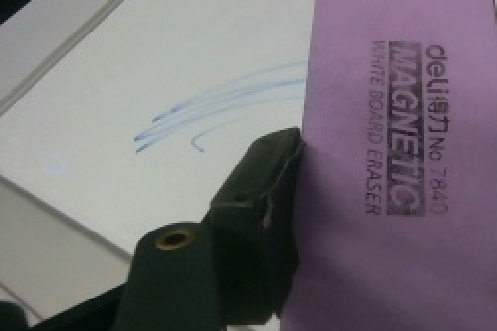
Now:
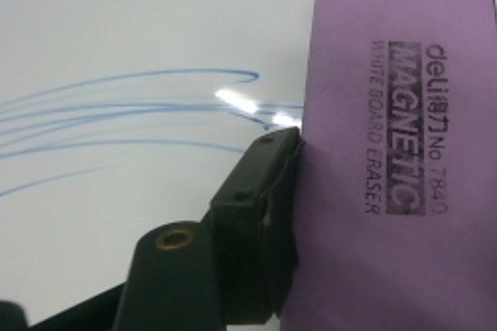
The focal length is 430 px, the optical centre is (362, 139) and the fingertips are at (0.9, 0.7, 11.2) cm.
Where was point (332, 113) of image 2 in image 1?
[372, 49]
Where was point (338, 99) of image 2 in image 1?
[365, 37]
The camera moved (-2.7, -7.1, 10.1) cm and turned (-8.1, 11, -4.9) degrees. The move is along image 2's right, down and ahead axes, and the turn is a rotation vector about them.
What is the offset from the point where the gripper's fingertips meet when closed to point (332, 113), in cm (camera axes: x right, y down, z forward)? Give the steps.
Same point in image 1: (372, 49)
Lens distortion: small
Without the rotation = (372, 49) rotated by (8.1, -11, 4.9) degrees = (298, -21)
Shift in y = -21 - 113 = -134 px
Pixels from centre = -21 - 139 = -160 px
Depth = (focal length * move down - pixels from centre * move ahead) / shift = (430 * (-7.1) - (-160) * 10.1) / (-134) = (-3053 - (-1616)) / (-134) = -1437 / (-134) = 10.7 cm
Right of the camera = (x - centre x) * depth / focal length = (332 - 362) * 10.7 / 430 = -0.7 cm
Down from the camera = (y - centre y) * depth / focal length = (113 - 139) * 10.7 / 430 = -0.6 cm
Offset = (right, down, depth) - fingertips = (-0.7, -0.6, 10.7) - (0.9, 0.7, 11.2) = (-1.6, -1.3, -0.5) cm
Between the fingers? maybe
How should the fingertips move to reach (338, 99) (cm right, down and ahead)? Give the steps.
Same point in image 1: (365, 37)
Lens distortion: small
Without the rotation = (365, 37) rotated by (8.1, -11, 4.9) degrees = (292, -35)
Shift in y = -35 - 99 = -134 px
Pixels from centre = -35 - 139 = -174 px
Depth = (focal length * move down - pixels from centre * move ahead) / shift = (430 * (-7.1) - (-174) * 10.1) / (-134) = (-3053 - (-1757.4)) / (-134) = -1295.6 / (-134) = 9.7 cm
Right of the camera = (x - centre x) * depth / focal length = (338 - 362) * 9.7 / 430 = -0.5 cm
Down from the camera = (y - centre y) * depth / focal length = (99 - 139) * 9.7 / 430 = -0.9 cm
Offset = (right, down, depth) - fingertips = (-0.5, -0.9, 9.7) - (0.9, 0.7, 11.2) = (-1.4, -1.6, -1.5) cm
Between the fingers? no
